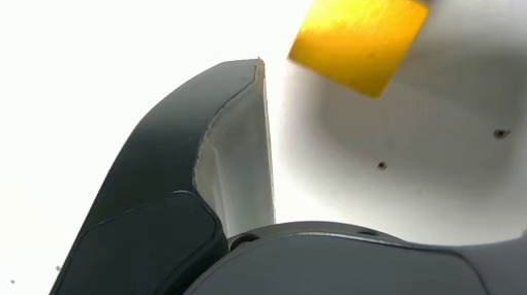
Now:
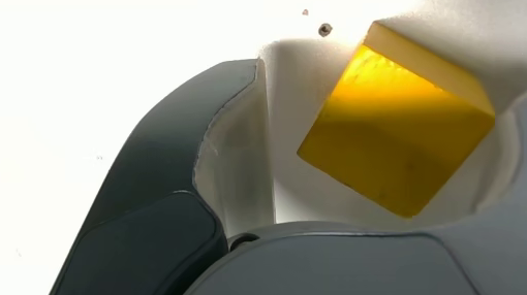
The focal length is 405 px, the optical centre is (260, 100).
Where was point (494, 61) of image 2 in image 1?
out of view
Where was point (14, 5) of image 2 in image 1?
out of view
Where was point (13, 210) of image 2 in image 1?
[33, 171]
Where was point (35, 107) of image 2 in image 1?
[53, 69]
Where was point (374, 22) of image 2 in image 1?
out of view
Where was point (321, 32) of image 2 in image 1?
out of view
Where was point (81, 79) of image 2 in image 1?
[96, 38]
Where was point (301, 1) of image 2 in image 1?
out of view
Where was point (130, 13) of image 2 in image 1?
out of view
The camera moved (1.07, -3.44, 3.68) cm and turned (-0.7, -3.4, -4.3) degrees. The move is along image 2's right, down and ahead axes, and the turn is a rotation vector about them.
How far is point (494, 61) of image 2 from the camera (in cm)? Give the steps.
In image 1: out of view, so can't triangulate
Estimated depth ≈ 13.3 cm
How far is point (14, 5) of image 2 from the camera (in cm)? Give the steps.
In image 1: out of view, so can't triangulate
Estimated depth ≈ 19.5 cm
